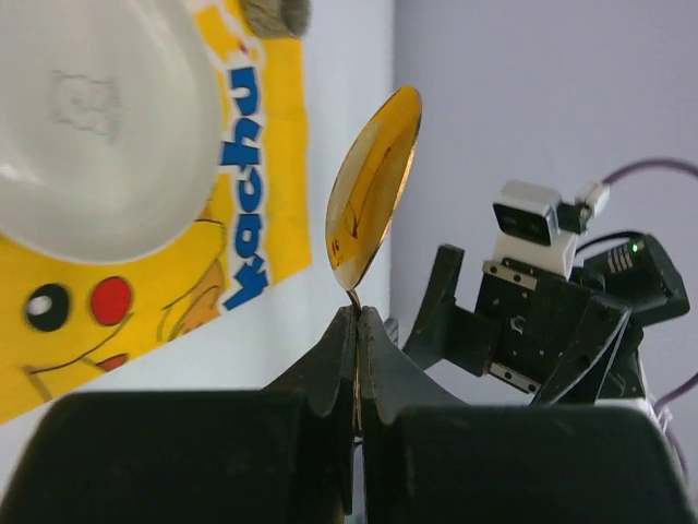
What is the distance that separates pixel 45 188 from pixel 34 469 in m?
0.270

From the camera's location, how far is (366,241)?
126 millimetres

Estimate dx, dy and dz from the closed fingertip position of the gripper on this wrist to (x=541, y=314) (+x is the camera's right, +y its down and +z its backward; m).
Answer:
(0.136, 0.019, -0.162)

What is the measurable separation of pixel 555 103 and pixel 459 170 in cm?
20.1

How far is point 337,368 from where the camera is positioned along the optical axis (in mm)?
90

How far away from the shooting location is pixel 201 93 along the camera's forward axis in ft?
1.092

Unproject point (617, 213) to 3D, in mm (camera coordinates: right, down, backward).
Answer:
(464, -87, -745)

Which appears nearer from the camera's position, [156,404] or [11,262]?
[156,404]

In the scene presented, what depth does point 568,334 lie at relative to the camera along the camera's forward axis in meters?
0.299

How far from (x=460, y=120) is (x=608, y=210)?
0.311 metres

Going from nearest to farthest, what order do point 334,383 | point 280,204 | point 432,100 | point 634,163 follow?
point 334,383
point 280,204
point 634,163
point 432,100

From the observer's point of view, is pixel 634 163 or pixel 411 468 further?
pixel 634 163

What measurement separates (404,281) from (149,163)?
689mm

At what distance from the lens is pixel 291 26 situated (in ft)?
1.350

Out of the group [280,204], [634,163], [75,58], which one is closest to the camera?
[75,58]

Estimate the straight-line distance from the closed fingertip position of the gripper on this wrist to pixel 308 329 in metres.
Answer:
0.443

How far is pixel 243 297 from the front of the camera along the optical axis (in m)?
0.440

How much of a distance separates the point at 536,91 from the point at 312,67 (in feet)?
1.471

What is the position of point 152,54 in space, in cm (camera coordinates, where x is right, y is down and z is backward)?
(-14.5, -14.9, -30.1)

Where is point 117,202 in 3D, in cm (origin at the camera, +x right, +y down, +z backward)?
(-16.2, -4.1, -28.9)

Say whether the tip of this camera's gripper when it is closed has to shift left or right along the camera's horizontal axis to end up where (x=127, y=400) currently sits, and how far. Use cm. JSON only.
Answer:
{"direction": "left", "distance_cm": 1.9}

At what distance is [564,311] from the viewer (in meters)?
0.299

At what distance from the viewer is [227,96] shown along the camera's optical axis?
0.384m

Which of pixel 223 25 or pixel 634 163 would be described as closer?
pixel 223 25

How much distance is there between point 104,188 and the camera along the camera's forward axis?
0.915 feet

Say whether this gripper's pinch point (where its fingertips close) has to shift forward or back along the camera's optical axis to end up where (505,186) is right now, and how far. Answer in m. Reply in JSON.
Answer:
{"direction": "forward", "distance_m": 0.163}

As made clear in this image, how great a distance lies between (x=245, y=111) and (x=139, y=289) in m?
0.198
